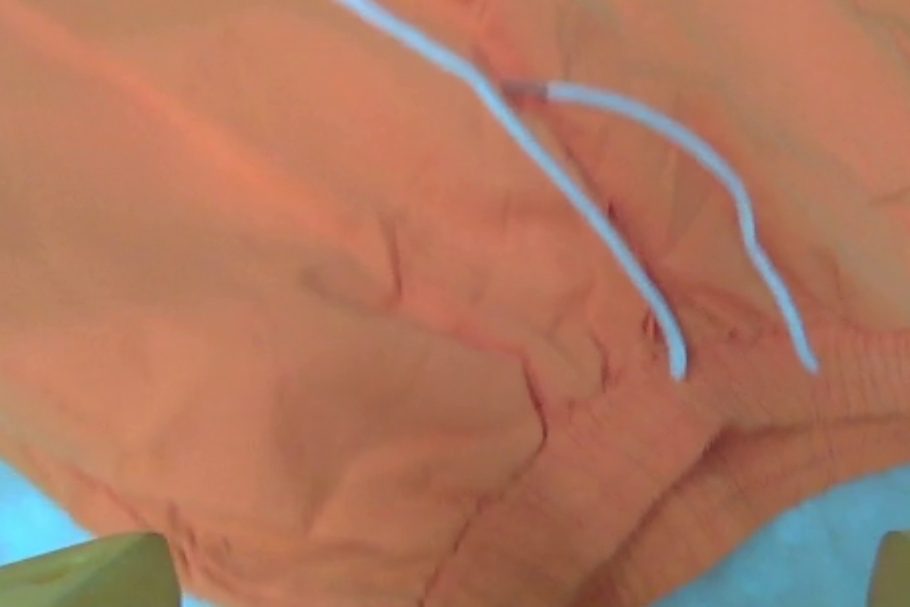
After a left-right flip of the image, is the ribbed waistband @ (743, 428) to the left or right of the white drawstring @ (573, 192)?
Left.
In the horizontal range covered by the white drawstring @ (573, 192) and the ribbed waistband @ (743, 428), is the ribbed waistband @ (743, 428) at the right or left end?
Right.
